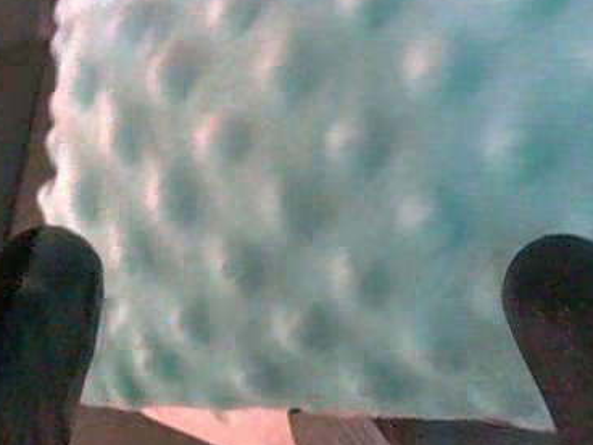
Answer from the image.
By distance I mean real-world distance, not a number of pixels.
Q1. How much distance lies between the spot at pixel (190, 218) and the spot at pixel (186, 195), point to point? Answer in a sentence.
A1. distance from the spot at pixel (190, 218) to the spot at pixel (186, 195) is roughly 0.5 centimetres

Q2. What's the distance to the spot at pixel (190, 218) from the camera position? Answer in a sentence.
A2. The range from the camera to the spot at pixel (190, 218) is 13.0 centimetres.

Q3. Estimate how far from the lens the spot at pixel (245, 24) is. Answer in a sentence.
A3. In camera coordinates, the spot at pixel (245, 24) has a depth of 12.1 centimetres.

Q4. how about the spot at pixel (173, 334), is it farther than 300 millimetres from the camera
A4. nope

